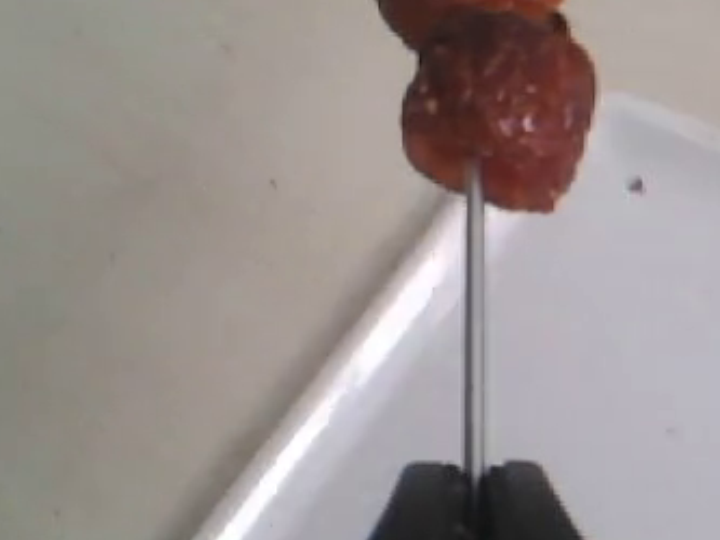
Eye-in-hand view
1. Does the point at [98, 309] lie farther from the camera than the point at [372, 433]?
Yes.
2. Depth ordering question: the point at [37, 271] in front of the point at [247, 381] relative to the camera?
No.
3. Is the point at [158, 44] set back farther from the camera than the point at [286, 487]?
Yes.
4. Camera distance of the point at [651, 433]? Measure in cm.
26.0 cm.
5. how far away is the point at [286, 487] from the point at [98, 309]
Measure in cm.
11.3 cm.
6. Please determine how far apart the point at [247, 381] and the point at [372, 433] are. Measure in cm.
5.1 cm.
